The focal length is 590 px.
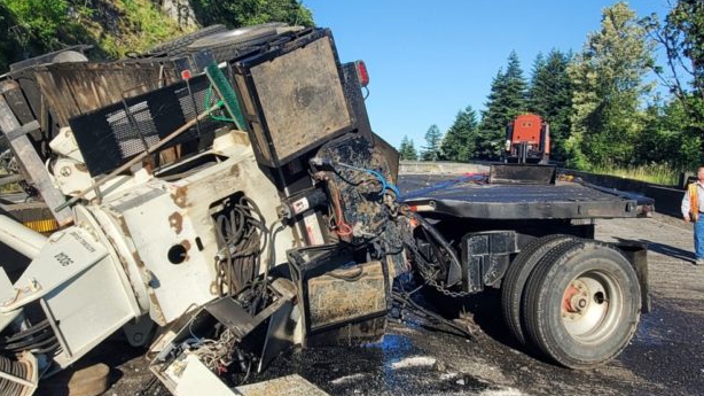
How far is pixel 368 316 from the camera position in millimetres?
3867

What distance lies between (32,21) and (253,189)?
37.5 ft

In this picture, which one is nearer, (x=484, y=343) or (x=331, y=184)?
(x=331, y=184)

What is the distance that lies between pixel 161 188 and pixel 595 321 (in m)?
3.26

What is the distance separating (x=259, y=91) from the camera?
11.7 feet

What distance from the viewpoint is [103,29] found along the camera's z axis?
17.9 metres

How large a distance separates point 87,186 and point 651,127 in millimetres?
28717

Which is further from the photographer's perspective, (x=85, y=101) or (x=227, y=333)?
(x=85, y=101)

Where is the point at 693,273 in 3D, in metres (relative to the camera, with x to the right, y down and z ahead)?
(4.63, 1.03, 7.97)

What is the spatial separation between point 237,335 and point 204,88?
1703mm

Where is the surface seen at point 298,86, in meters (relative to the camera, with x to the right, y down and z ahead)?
(-0.34, -0.71, 3.75)

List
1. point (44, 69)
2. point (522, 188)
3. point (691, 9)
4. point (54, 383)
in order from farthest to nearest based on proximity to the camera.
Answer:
1. point (691, 9)
2. point (522, 188)
3. point (44, 69)
4. point (54, 383)

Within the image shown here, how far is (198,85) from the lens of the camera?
13.1ft

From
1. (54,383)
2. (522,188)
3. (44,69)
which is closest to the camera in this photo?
(54,383)

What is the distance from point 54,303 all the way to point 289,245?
1413mm

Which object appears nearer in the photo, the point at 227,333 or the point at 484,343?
the point at 227,333

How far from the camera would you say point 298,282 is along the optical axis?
11.8 ft

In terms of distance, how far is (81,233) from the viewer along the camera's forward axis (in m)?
3.38

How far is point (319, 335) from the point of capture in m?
3.74

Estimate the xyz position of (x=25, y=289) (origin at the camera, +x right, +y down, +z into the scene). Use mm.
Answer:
(-1708, 480, 3063)

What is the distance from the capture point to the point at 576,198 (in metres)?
4.55

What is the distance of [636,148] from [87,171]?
3370 centimetres

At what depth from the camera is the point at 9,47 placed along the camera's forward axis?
12492 mm
